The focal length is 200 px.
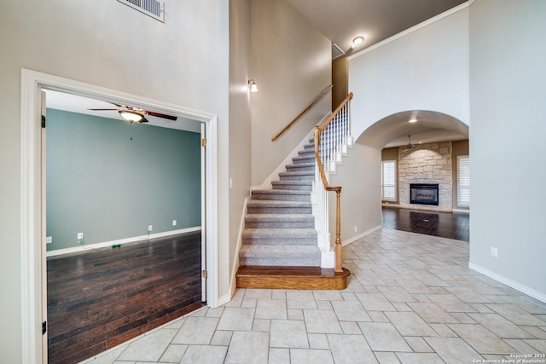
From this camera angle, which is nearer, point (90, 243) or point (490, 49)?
point (490, 49)

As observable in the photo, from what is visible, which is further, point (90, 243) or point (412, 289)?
point (90, 243)

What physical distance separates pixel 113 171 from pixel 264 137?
10.8 ft

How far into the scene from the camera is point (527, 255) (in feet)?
7.72

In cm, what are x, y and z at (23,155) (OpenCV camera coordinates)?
(-155, -16, 124)

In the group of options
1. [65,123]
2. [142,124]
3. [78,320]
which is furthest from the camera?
[142,124]

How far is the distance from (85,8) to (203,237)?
7.00ft

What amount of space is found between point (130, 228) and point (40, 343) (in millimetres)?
3507

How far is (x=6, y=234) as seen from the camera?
1208mm

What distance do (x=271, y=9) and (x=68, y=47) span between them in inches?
170

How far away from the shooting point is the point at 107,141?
417 cm

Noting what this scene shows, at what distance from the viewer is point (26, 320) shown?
1.25 m

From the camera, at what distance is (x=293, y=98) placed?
504 centimetres

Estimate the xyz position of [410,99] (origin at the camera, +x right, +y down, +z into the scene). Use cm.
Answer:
(250, -150, 361)

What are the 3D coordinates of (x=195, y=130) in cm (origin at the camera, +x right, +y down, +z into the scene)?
(-208, -138, 536)

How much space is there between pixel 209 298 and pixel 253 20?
4.81m

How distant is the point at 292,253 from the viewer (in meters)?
2.77

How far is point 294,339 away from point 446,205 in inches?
375

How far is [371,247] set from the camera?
13.2ft

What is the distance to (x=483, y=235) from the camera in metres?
2.88

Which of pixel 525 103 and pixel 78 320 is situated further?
pixel 525 103

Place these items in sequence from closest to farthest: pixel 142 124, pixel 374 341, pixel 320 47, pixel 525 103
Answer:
pixel 374 341 → pixel 525 103 → pixel 142 124 → pixel 320 47

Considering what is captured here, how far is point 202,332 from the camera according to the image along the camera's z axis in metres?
1.83
